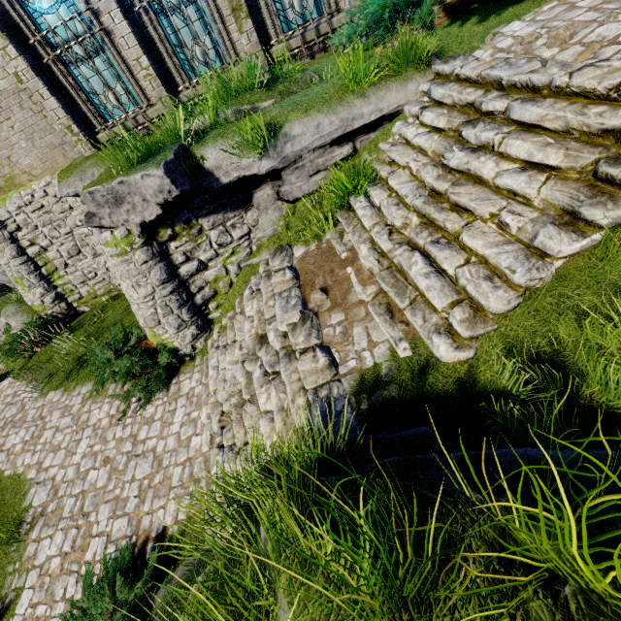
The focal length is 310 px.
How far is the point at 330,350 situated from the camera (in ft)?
14.6

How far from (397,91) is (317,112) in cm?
150

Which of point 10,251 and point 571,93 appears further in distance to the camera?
point 10,251

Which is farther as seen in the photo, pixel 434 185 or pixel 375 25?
pixel 375 25

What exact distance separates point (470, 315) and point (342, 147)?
4524 millimetres

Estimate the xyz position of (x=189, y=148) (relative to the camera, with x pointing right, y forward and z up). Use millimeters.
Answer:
(-2594, 6668, 3469)

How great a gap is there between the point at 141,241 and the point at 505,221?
676 centimetres

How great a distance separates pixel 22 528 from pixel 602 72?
1205 cm

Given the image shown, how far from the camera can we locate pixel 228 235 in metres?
7.52

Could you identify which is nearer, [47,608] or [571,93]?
[571,93]

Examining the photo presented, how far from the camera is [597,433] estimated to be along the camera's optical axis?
2.41 m

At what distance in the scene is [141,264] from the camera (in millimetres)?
6945

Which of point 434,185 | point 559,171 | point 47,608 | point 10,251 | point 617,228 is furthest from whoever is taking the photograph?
point 10,251

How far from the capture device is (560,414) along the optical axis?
102 inches

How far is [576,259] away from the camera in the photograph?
294 centimetres

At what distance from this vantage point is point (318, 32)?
8617 mm

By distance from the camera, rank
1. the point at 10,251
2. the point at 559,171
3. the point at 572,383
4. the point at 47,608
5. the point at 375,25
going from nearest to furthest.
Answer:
the point at 572,383 < the point at 559,171 < the point at 47,608 < the point at 375,25 < the point at 10,251

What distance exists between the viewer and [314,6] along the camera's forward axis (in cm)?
844

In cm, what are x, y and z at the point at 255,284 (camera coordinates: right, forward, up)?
(-123, 695, 58)

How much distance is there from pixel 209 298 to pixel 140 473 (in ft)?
13.5

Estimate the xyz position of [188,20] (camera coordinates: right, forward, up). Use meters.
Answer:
(-3.30, 8.41, 7.84)

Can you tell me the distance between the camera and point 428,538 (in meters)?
1.61

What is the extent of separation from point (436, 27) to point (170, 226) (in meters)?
7.02
